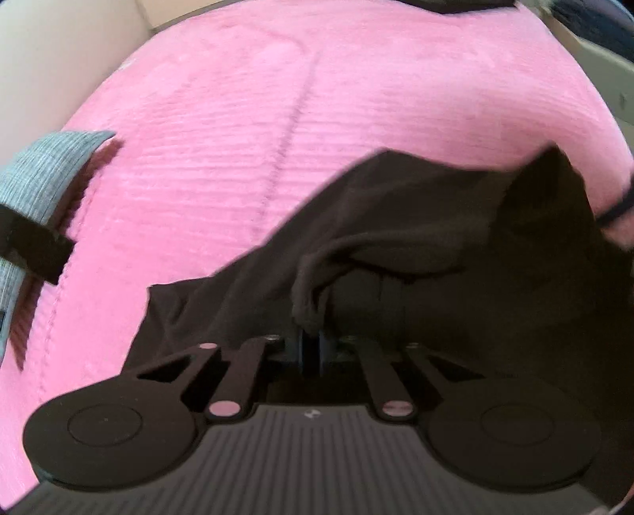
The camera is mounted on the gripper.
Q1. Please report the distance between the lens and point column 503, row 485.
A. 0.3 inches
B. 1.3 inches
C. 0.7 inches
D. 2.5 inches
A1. B

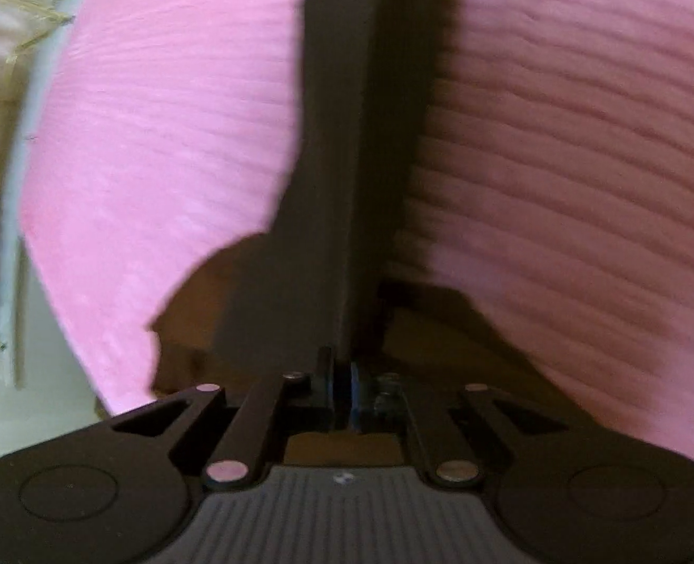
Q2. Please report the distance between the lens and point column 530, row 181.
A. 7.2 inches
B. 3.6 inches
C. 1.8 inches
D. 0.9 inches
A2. A

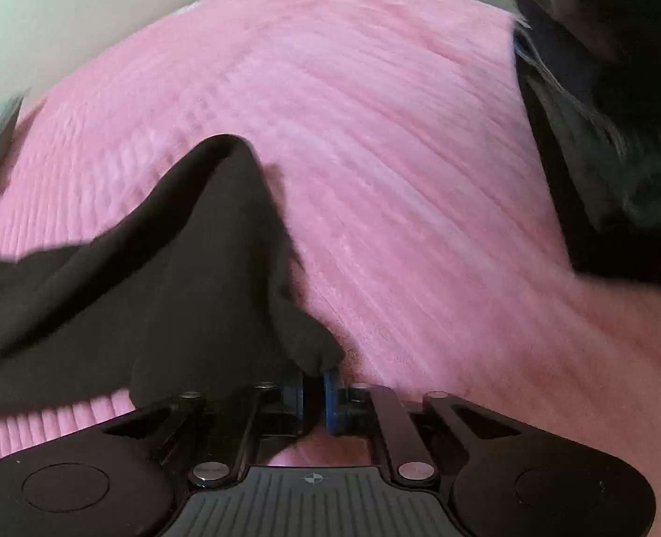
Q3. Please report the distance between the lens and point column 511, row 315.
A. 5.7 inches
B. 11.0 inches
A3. A

